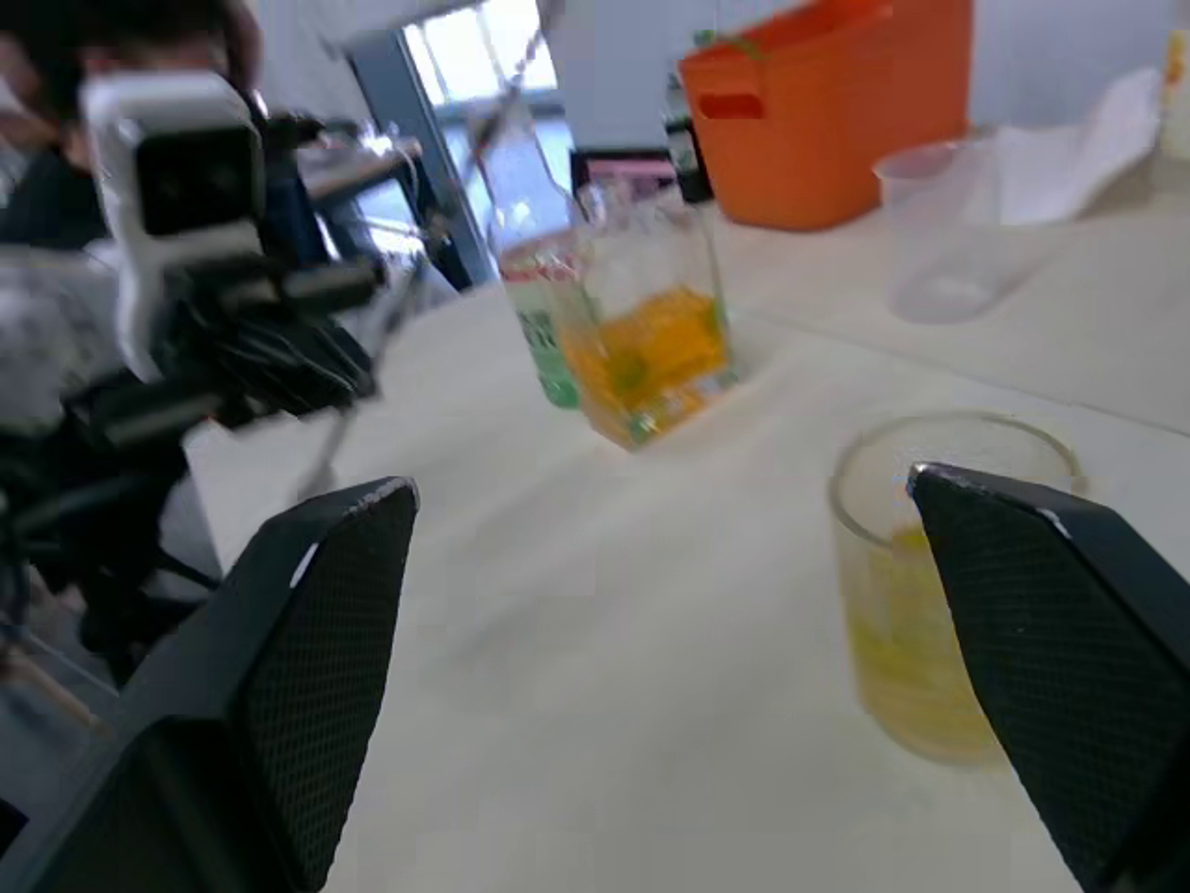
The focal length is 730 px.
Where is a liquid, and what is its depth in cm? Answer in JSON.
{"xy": [655, 363], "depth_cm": 42.1}
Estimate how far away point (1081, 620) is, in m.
0.069
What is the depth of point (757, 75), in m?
0.566
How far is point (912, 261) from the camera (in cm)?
45.3
